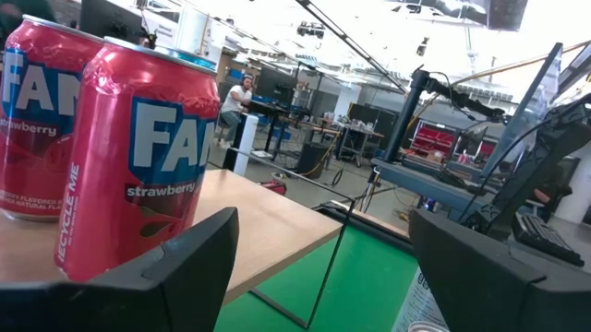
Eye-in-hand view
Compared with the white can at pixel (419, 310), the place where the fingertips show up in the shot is higher.
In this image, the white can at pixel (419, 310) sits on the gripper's right.
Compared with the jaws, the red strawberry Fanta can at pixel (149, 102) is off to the left.
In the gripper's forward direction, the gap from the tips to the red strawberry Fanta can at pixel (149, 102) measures 3 cm.
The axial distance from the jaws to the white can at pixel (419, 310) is 9 cm.
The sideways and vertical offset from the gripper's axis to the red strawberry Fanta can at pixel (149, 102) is 7 cm to the left and 4 cm up.
